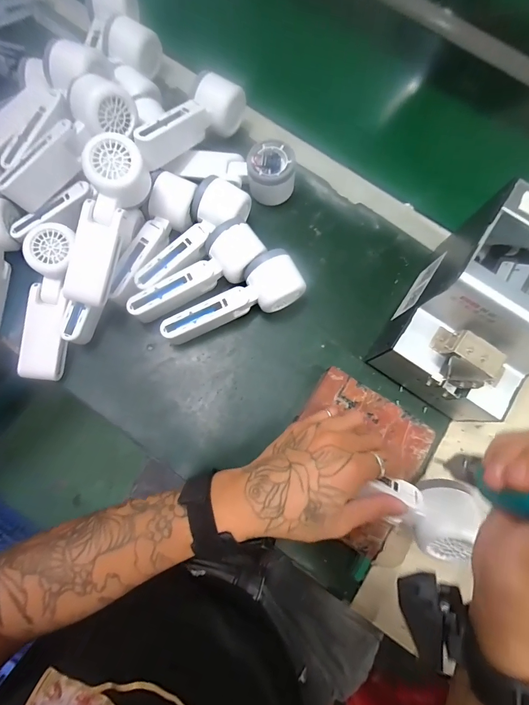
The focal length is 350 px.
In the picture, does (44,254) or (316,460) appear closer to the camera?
(316,460)

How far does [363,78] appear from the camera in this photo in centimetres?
76.1

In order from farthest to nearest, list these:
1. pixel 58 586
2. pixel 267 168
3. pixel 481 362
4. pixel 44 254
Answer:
pixel 267 168 > pixel 44 254 > pixel 481 362 > pixel 58 586

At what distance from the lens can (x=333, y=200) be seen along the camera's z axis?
0.451 metres

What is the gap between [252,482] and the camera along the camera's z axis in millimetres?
289

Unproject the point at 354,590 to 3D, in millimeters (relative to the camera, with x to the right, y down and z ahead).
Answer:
(93, 246, 365)

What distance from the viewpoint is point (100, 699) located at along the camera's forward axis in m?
0.252

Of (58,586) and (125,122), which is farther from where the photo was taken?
(125,122)

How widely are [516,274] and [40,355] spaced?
479mm

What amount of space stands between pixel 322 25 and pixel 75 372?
0.831m

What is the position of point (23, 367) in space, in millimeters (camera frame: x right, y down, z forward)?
(-255, 16, 367)

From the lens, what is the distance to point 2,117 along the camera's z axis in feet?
1.248

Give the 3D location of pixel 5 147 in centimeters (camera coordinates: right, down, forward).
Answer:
(-27.6, -21.8, 36.6)

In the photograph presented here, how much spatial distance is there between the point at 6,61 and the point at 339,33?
0.620 m

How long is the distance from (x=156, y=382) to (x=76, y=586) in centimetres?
19.5

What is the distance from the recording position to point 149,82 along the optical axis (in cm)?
43.7

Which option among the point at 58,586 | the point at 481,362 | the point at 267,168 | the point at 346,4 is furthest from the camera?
the point at 346,4

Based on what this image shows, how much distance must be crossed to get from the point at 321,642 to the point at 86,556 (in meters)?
0.384

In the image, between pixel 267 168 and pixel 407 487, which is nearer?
pixel 407 487

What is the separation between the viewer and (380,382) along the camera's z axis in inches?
16.34

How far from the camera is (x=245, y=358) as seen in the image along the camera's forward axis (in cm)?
41.5

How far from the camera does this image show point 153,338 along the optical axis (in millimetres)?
412

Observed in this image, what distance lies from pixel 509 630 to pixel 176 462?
0.978ft
